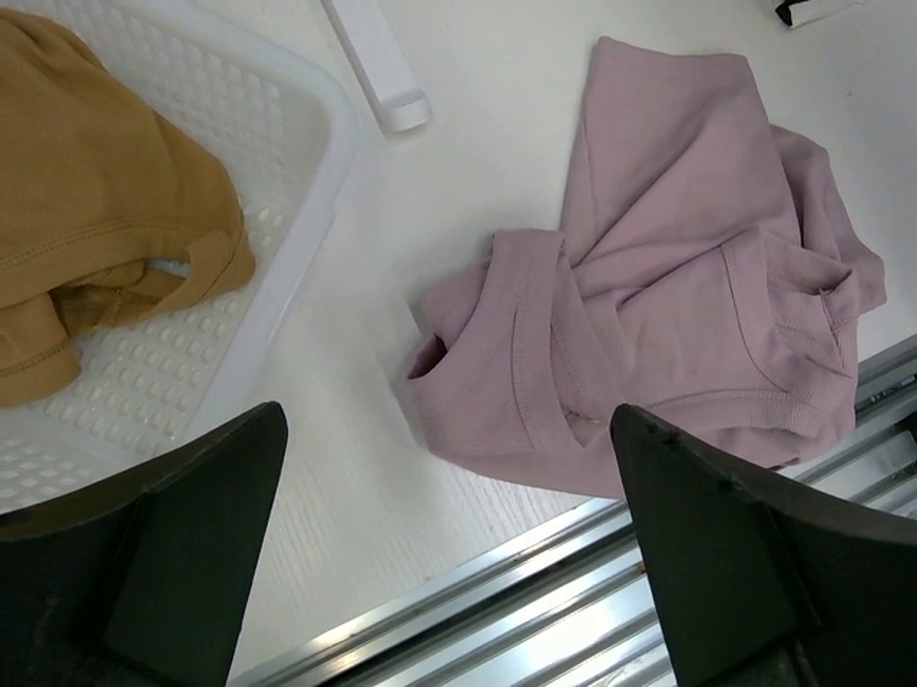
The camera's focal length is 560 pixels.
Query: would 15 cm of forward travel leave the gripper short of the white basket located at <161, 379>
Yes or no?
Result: No
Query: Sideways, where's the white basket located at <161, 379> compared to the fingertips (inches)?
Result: That's 7.0 in left.
